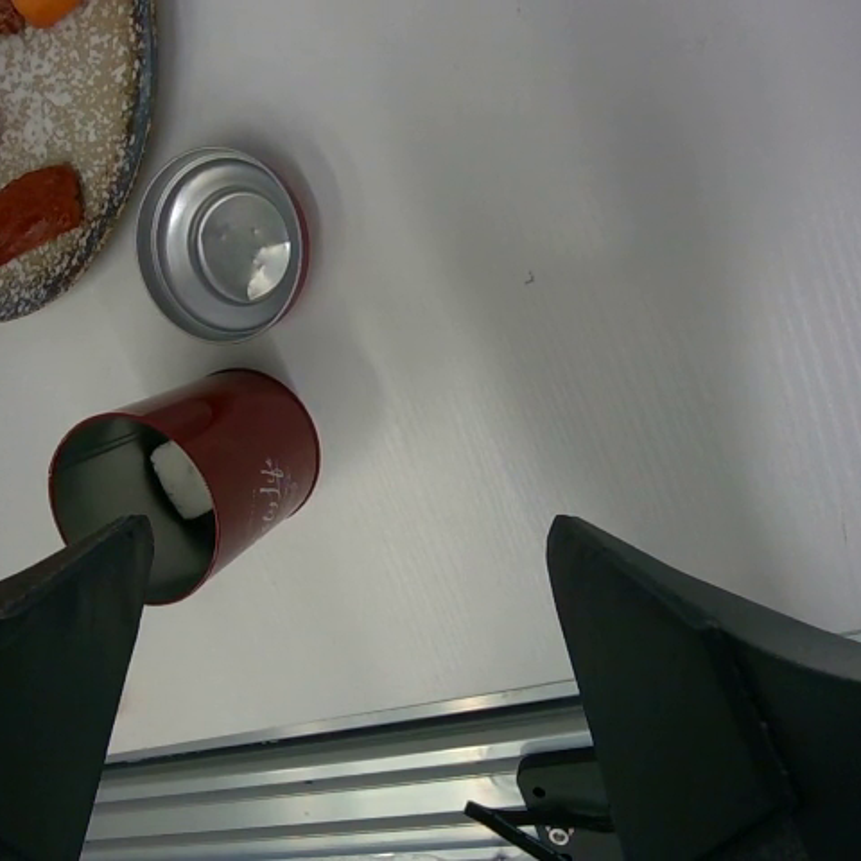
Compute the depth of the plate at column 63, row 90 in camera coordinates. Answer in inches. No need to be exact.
14 inches
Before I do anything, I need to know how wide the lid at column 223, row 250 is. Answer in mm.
81 millimetres
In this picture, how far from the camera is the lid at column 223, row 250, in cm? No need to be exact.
35 centimetres
